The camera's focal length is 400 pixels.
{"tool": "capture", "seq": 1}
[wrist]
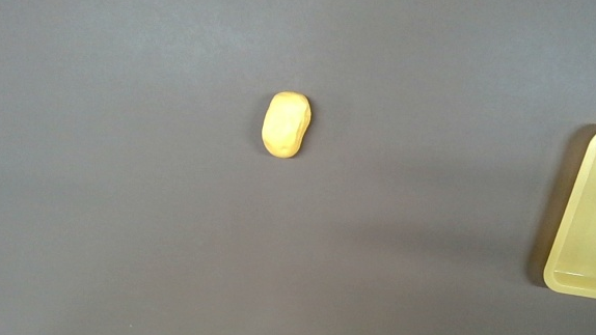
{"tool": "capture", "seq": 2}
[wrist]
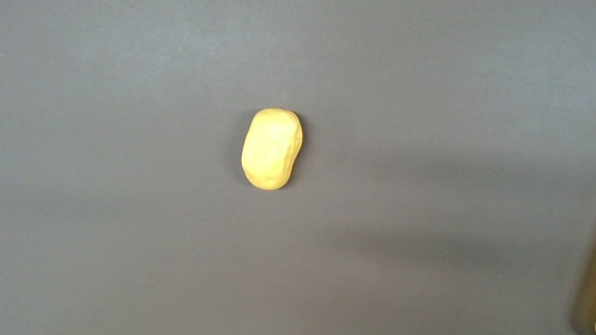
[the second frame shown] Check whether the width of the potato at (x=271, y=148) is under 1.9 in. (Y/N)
N
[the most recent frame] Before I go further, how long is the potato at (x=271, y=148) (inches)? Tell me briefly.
My estimate is 3.7 in.
